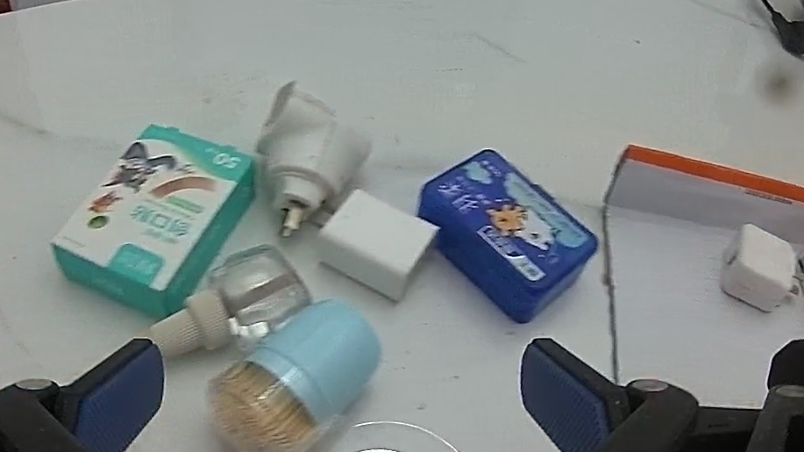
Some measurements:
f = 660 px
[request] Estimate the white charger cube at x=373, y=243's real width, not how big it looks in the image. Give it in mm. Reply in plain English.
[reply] 50 mm
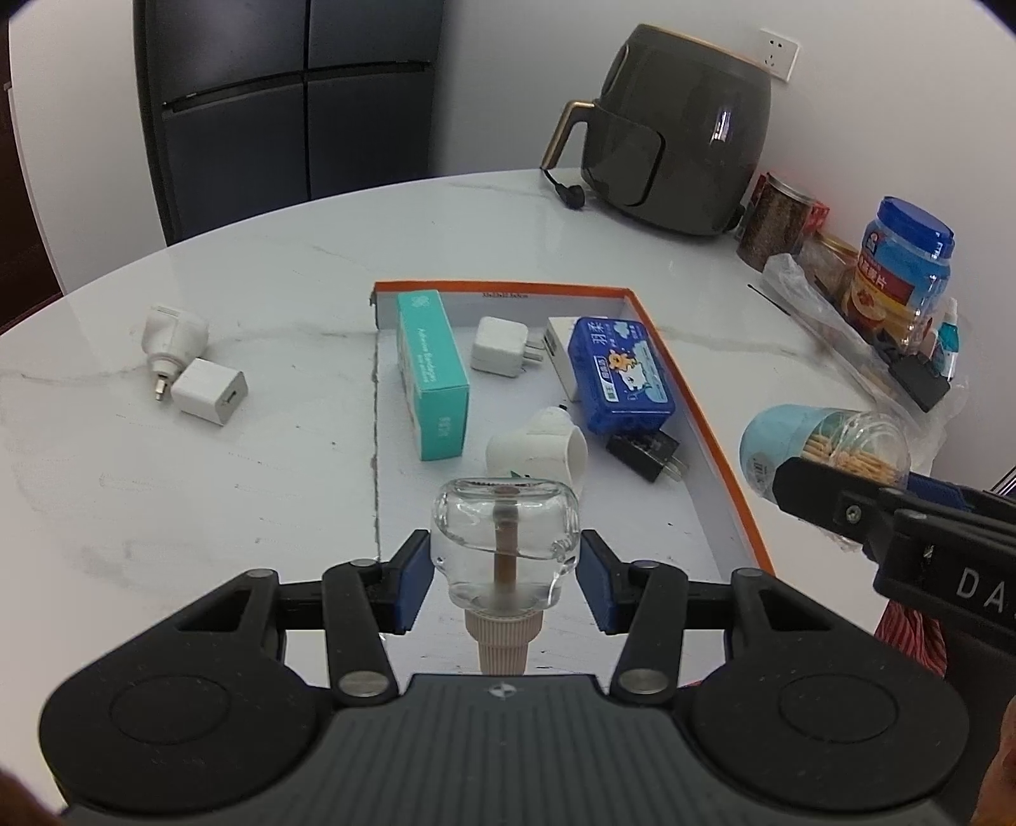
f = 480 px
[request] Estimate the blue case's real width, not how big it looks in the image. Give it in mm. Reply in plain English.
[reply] 62 mm
